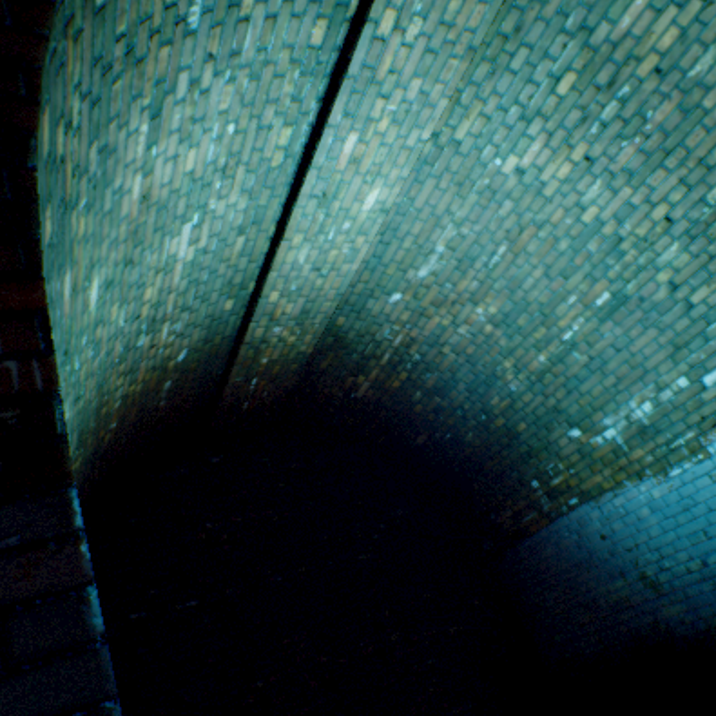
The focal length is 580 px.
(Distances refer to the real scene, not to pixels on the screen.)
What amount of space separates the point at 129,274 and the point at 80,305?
2.15 ft

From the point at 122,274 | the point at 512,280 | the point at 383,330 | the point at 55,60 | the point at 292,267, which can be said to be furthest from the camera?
the point at 383,330

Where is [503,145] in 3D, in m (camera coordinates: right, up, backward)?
(1.05, 1.50, -4.42)

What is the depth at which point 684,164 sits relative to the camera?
4154mm

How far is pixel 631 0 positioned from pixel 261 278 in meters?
3.00

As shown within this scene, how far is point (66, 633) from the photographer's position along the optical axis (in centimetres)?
88

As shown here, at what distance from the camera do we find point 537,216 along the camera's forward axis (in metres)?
4.76

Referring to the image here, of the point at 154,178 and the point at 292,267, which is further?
the point at 292,267

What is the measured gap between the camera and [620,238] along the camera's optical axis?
15.1 feet

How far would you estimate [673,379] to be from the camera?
4634mm

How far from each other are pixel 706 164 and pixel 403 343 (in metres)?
2.94

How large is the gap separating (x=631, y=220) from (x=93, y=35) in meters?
3.83

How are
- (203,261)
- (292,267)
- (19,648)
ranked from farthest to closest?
1. (292,267)
2. (203,261)
3. (19,648)

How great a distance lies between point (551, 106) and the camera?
4190 mm

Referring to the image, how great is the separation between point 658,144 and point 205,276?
3.29 meters

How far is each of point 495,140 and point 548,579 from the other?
4.29 metres

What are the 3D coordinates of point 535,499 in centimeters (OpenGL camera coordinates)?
(188, -150, -593)

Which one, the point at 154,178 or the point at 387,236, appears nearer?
the point at 154,178

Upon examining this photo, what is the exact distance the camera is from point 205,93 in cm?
306

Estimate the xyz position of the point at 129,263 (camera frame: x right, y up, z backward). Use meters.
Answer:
(-1.25, 0.50, -3.33)

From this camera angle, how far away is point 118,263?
10.4 feet

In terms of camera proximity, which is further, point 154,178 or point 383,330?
point 383,330

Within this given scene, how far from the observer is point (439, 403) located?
6.41 metres
